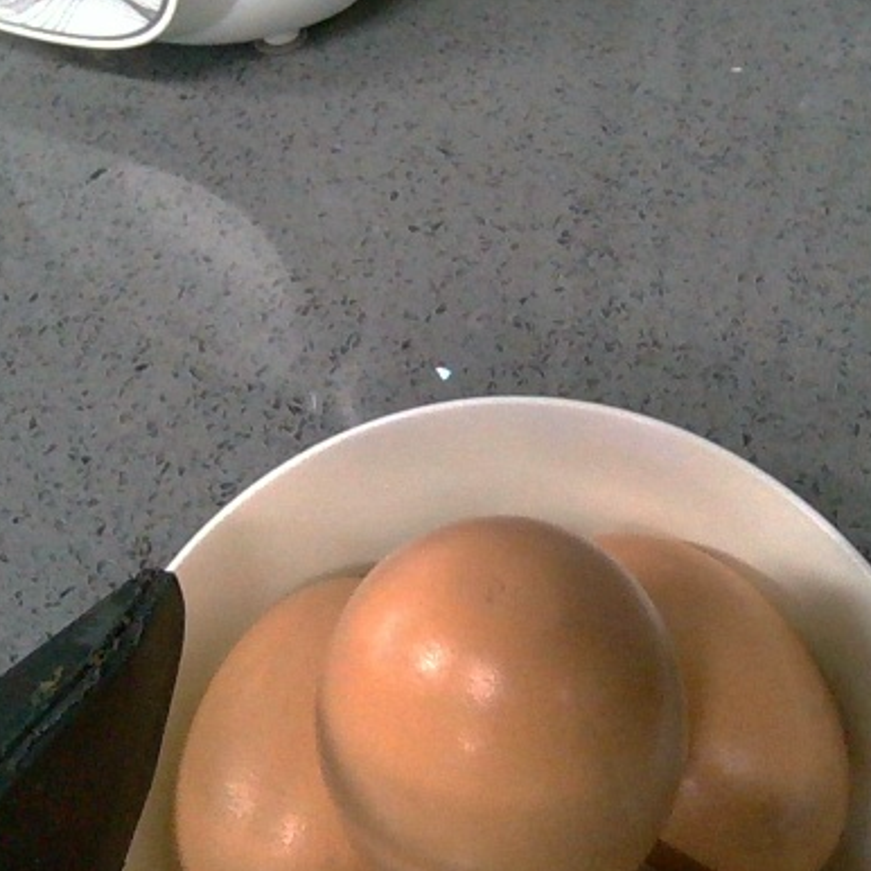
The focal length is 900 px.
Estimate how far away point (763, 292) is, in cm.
22.4
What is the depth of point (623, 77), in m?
0.281
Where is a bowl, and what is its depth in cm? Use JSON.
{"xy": [590, 468], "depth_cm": 14.8}
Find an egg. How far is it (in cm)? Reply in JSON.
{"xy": [499, 691], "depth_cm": 8.8}
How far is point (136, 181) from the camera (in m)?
0.272
